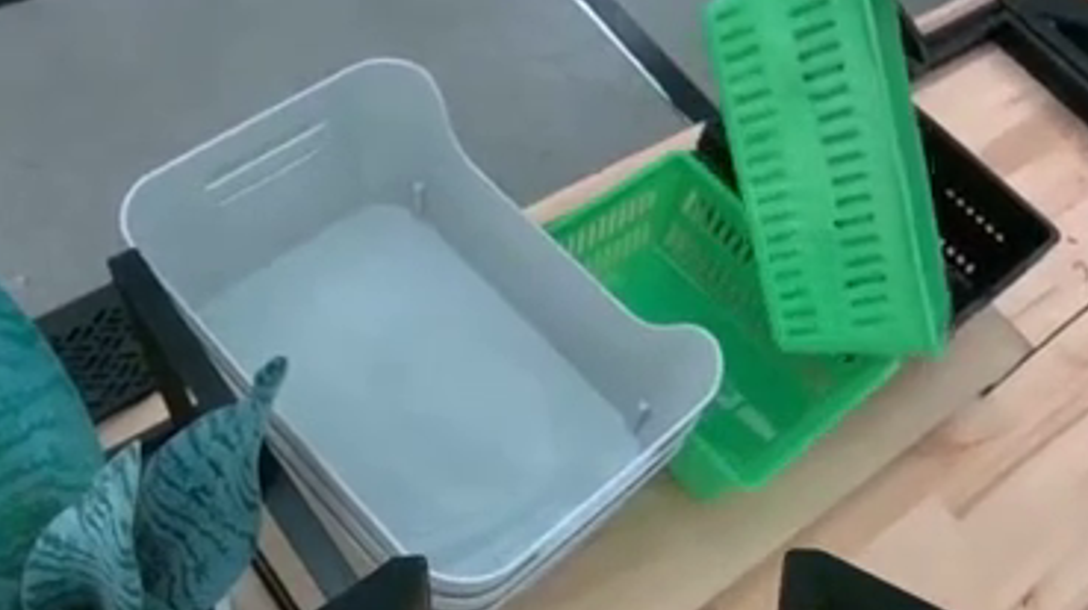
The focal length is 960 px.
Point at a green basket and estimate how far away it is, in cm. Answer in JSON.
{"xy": [806, 25], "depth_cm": 34.9}
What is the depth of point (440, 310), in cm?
42.1
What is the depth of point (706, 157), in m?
0.490
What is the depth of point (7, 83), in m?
1.632
